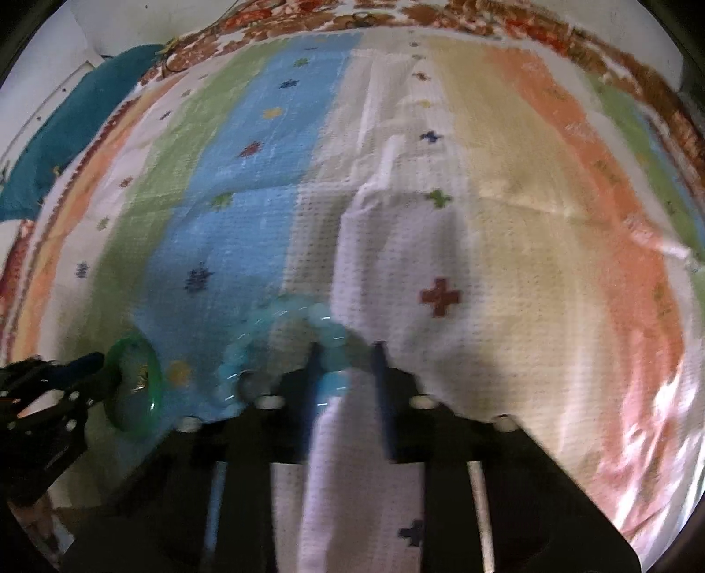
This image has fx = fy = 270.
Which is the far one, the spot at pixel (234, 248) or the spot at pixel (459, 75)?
the spot at pixel (459, 75)
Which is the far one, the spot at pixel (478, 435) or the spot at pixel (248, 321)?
the spot at pixel (248, 321)
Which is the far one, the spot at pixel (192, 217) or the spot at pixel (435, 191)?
the spot at pixel (192, 217)
